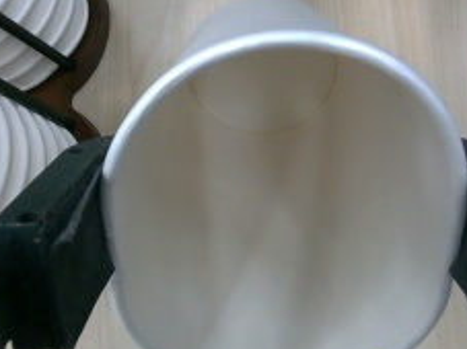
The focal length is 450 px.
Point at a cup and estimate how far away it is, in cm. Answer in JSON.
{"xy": [284, 185], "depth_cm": 16.1}
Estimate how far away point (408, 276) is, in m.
0.09
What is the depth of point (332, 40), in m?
0.07
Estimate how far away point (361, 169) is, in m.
0.13
